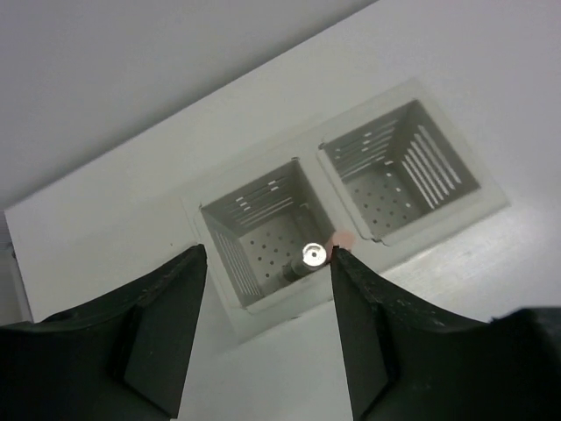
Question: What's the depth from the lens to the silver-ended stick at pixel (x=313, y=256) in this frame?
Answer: 207 mm

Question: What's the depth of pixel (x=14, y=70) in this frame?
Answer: 297 mm

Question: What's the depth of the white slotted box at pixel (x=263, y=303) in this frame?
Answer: 210 mm

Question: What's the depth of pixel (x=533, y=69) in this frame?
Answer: 365 mm

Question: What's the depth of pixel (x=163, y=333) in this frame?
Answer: 99 mm

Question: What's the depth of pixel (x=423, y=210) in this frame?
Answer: 310 mm

